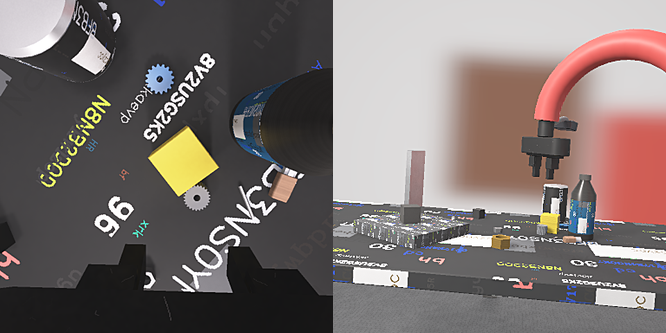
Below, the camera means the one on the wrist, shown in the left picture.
less depth (the bottle @ (311, 122) vs the plug @ (283, 184)) = the bottle
the nut @ (152, 278) range from camera = 282 millimeters
range to the can @ (45, 34) = 148 millimeters
